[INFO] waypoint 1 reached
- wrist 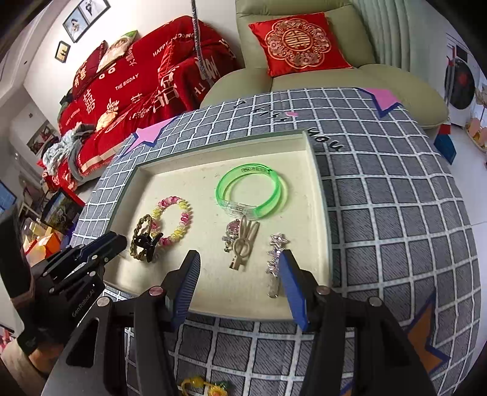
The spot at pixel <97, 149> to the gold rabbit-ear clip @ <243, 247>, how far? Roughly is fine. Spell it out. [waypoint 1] One hundred fifty centimetres
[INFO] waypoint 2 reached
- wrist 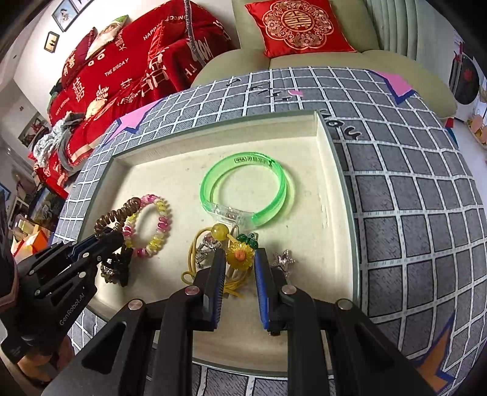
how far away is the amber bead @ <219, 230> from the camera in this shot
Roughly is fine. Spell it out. Fourteen centimetres
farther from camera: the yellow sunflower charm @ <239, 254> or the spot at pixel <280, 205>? The spot at pixel <280, 205>
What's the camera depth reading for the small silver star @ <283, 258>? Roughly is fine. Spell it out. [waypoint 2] Thirteen centimetres
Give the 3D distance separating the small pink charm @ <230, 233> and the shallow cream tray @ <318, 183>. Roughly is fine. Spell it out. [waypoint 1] Ten centimetres
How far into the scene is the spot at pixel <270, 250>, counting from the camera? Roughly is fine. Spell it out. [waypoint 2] Fourteen centimetres
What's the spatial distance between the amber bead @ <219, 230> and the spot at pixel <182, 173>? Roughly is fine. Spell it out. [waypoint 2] Ten centimetres
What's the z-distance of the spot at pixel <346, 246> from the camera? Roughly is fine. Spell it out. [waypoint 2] Eleven centimetres
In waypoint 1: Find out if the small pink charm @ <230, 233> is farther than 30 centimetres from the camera No
